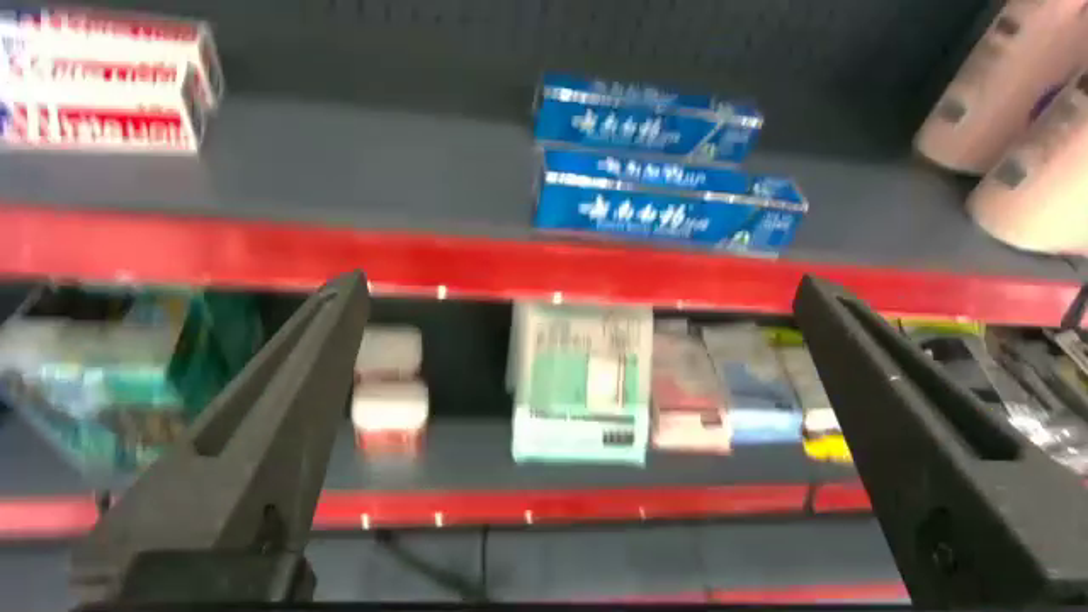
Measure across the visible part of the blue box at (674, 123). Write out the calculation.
True span: about 17.6 cm
Endpoints: (537, 108), (756, 132)
Span in the image = sqrt((756 - 537)^2 + (132 - 108)^2) = 220 px
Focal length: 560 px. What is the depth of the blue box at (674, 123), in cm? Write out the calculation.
Distance = focal length * true span / span in the image = 560 * 17.6 / 220 = 44.8 cm
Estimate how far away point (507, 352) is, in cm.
76.8
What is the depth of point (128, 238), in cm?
31.7
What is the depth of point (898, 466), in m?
0.092
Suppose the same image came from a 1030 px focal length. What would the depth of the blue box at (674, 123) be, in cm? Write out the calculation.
Distance = focal length * true span / span in the image = 1030 * 17.6 / 220 = 82.4 cm
